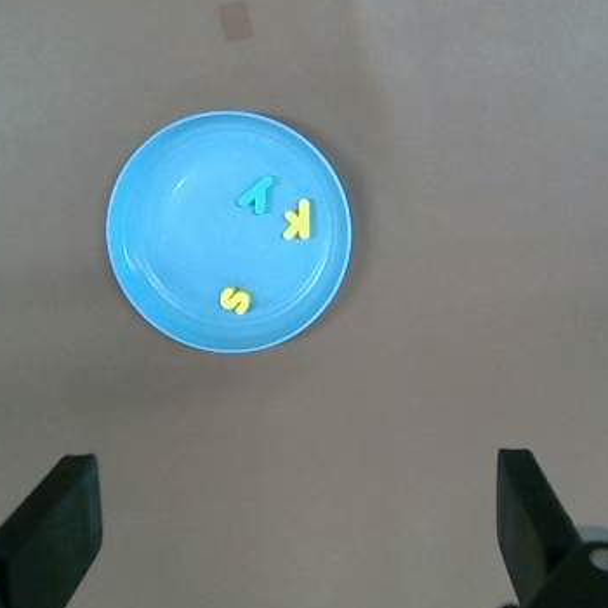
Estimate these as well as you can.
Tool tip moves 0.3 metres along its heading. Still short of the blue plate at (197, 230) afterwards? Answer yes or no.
Yes
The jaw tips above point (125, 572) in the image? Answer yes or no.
Yes.
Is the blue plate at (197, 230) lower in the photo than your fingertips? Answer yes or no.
No.
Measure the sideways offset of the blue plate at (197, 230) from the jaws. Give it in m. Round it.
That's 0.11 metres to the left.
